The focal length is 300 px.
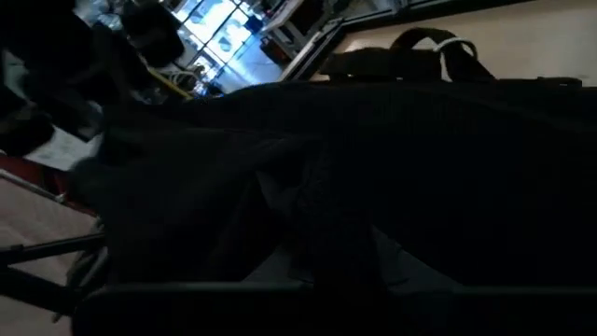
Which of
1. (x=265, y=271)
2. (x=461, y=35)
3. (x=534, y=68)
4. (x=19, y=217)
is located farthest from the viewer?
(x=19, y=217)

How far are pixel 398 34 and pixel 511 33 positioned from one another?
18.0 cm

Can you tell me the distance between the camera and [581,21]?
0.769ft

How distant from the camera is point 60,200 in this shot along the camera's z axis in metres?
1.917

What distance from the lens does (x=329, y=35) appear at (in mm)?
602

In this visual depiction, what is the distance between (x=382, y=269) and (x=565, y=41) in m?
0.283

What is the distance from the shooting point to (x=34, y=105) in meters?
0.263

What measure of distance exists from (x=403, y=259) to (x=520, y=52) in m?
0.283

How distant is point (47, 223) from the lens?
1753mm

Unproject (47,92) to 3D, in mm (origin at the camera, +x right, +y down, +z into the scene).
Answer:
(-215, -66, 253)

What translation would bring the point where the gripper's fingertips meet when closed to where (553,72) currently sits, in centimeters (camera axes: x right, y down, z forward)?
(18.0, -9.3, 11.6)

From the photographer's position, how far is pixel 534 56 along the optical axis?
246 millimetres

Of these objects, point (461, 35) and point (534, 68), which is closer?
point (534, 68)

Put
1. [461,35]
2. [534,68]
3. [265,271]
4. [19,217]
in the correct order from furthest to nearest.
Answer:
[19,217] → [461,35] → [534,68] → [265,271]

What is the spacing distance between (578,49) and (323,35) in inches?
18.54

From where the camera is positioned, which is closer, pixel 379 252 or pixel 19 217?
pixel 379 252

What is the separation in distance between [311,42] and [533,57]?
0.492 meters

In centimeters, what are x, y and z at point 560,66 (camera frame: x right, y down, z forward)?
(19.4, -7.8, 22.4)

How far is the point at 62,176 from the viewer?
2061 millimetres

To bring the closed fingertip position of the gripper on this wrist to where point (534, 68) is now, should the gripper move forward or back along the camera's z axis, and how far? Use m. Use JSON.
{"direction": "forward", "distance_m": 0.130}

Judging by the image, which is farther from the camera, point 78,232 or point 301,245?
point 78,232

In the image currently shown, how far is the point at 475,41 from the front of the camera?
1.015ft

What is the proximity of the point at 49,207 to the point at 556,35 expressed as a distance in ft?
7.863

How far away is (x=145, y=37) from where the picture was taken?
30.0cm

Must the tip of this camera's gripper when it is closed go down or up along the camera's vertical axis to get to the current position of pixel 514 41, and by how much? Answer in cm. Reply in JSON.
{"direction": "up", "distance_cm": 13.6}

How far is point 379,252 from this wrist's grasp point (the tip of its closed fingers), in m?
0.039

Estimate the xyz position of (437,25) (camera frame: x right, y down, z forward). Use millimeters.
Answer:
(172, -183, 377)
